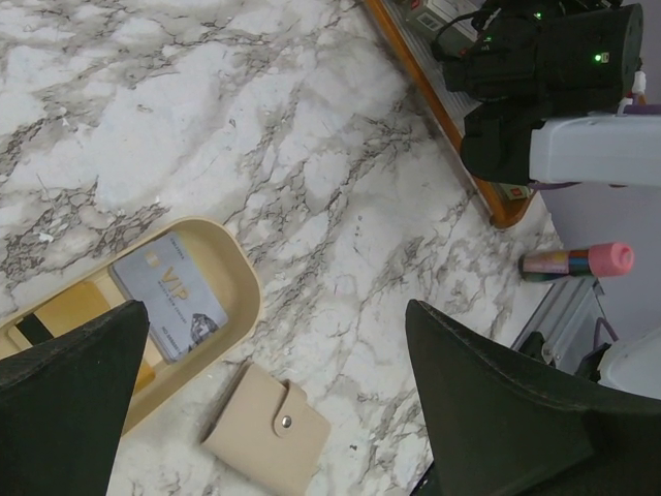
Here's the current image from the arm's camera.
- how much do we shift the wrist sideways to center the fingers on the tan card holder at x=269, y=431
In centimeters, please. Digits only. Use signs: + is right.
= -1.5
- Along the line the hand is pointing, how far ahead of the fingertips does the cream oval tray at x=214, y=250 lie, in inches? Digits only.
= 6.1
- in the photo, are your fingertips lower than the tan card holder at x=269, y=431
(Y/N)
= N
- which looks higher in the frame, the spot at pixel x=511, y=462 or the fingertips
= the fingertips
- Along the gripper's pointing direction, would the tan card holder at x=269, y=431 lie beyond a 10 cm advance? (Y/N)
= N
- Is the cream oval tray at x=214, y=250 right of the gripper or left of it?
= left
